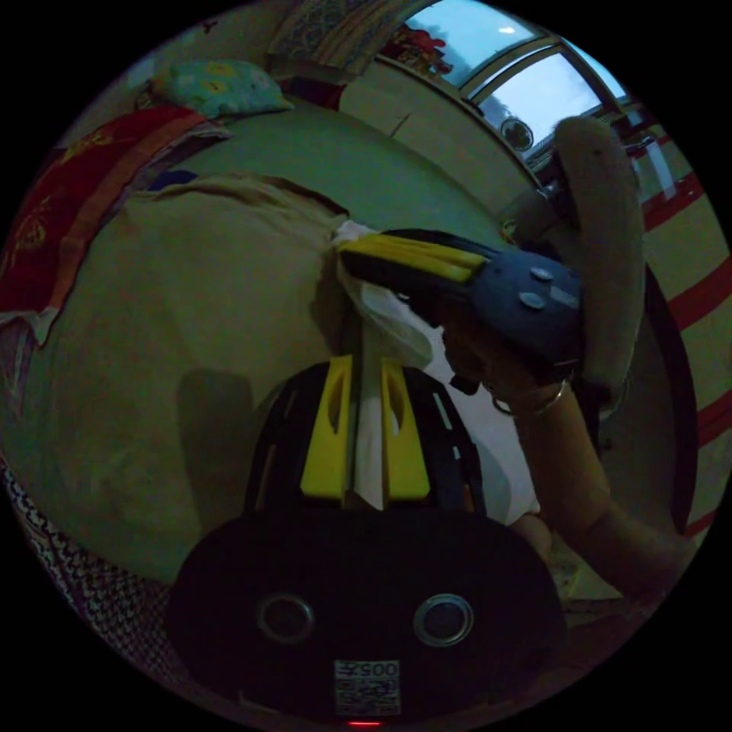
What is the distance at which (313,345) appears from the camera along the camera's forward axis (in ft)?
0.962

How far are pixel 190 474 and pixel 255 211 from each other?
1.268ft

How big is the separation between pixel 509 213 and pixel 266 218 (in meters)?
2.797

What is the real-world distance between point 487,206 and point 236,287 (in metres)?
2.741

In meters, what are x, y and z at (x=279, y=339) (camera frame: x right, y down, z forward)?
(-0.120, -0.043, 0.264)

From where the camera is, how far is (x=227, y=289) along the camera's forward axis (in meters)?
0.226

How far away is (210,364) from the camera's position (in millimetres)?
209

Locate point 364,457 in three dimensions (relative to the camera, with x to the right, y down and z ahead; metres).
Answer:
(-0.011, 0.132, 0.319)

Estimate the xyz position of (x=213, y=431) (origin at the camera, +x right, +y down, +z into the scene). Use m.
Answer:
(-0.180, 0.067, 0.202)

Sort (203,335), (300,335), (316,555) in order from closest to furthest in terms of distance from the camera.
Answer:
(316,555), (203,335), (300,335)

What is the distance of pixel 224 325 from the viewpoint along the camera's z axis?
0.729ft

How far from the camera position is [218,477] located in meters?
0.196

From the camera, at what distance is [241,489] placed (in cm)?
20.9

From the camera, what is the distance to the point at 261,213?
0.870ft

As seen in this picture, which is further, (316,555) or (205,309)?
(205,309)

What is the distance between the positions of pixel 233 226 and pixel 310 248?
130mm

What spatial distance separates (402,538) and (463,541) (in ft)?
0.054

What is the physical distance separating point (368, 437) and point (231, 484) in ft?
0.686

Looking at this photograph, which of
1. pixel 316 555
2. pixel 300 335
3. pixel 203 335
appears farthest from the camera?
pixel 300 335

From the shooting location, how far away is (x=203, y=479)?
0.609 feet

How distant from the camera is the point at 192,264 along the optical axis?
0.198 metres

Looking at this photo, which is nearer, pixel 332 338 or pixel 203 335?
pixel 203 335
